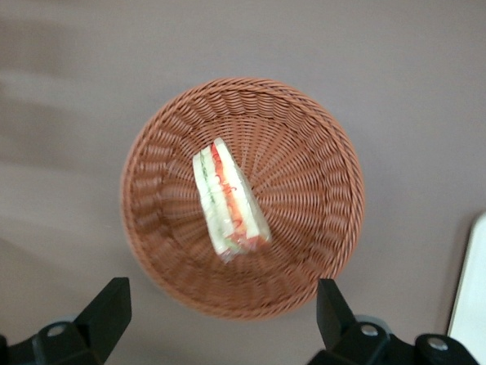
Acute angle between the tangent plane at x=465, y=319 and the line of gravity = 90°
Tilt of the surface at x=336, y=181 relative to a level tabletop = 65°
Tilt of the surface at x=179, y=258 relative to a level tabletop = 51°
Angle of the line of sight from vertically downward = 5°
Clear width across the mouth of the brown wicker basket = 27.3 cm
